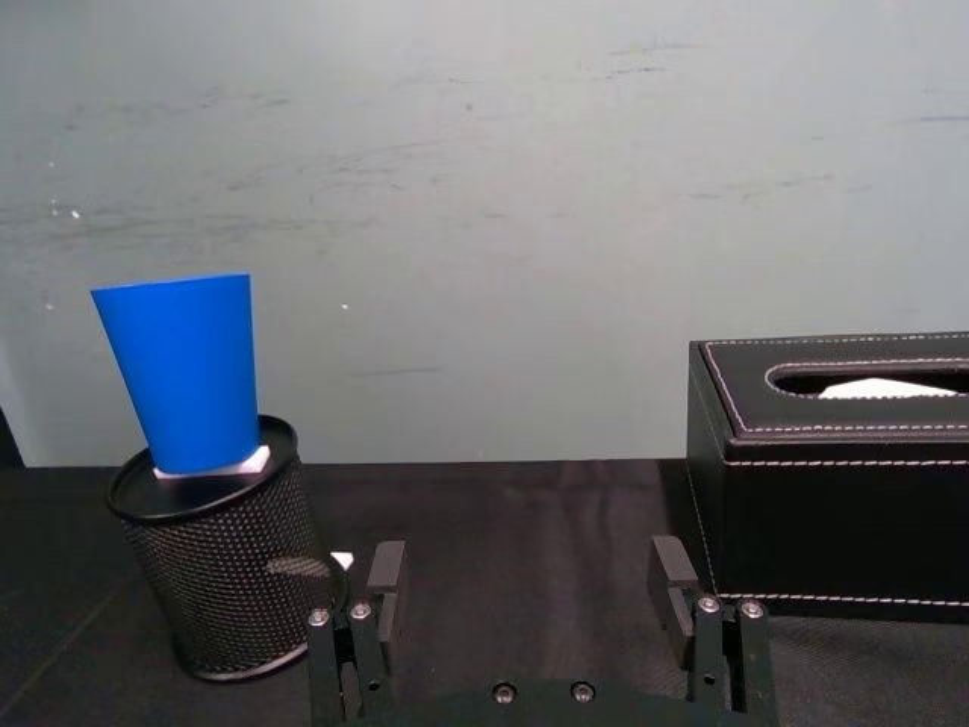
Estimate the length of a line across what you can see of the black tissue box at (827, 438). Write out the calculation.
Real size ≈ 15.4 cm
Edges: (827, 336), (827, 614)
Apparent size = 614 − 336 = 278 px
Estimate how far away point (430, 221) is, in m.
0.676
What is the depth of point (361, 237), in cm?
69.3
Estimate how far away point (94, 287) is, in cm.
76.1
